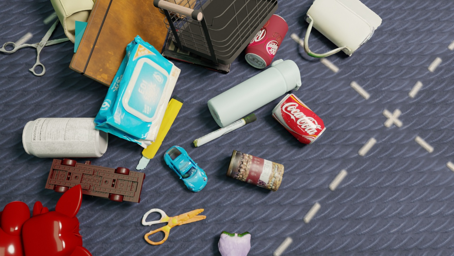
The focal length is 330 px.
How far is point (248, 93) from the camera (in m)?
0.660
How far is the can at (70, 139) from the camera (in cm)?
63.3
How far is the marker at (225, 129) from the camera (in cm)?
69.2
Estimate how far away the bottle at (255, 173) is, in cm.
65.3
